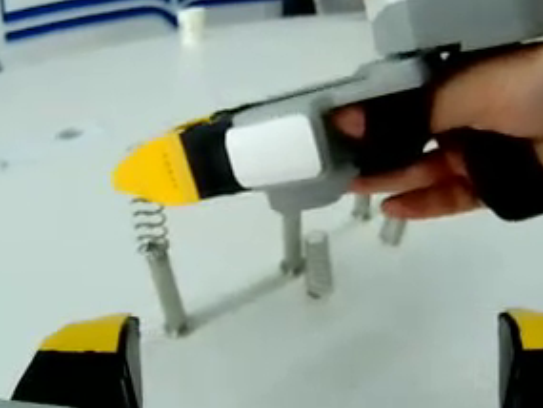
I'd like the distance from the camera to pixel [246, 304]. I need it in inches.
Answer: 9.4 inches, roughly.
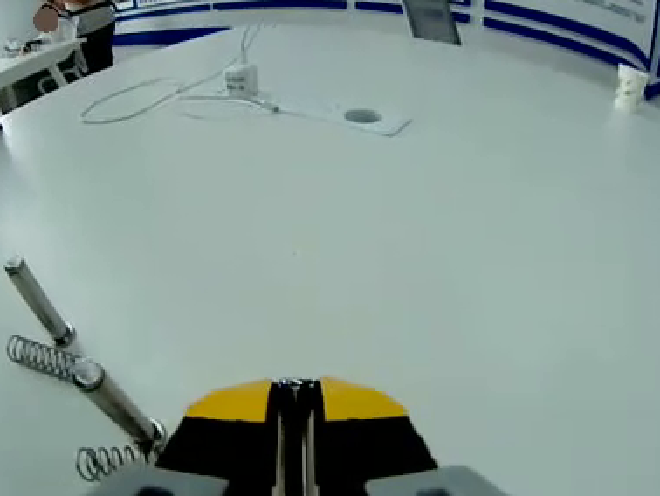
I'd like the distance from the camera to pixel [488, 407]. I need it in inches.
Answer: 5.7 inches, roughly.
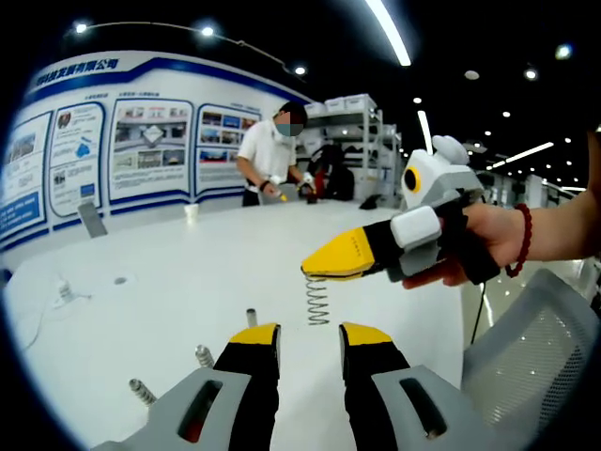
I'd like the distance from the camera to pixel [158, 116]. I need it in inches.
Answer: 54.5 inches, roughly.
